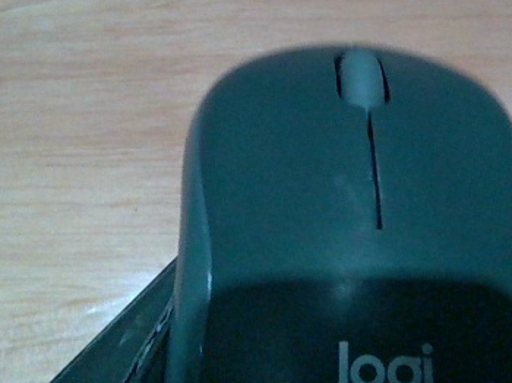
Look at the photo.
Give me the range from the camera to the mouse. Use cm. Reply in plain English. Roughly 7.5 cm.
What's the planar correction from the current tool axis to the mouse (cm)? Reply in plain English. 0.1 cm right and 1.8 cm up to line up with the mouse.
